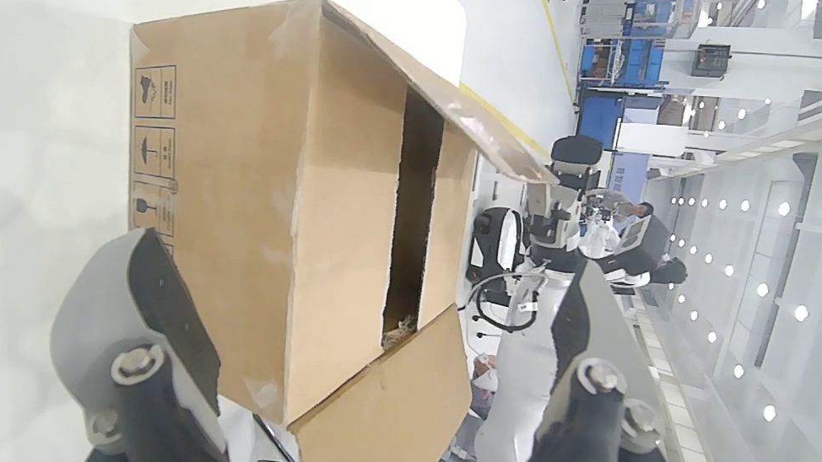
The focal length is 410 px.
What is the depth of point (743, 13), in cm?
619.6
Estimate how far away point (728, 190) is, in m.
6.924
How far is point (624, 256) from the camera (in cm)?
42.7
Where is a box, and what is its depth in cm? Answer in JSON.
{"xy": [303, 166], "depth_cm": 21.0}
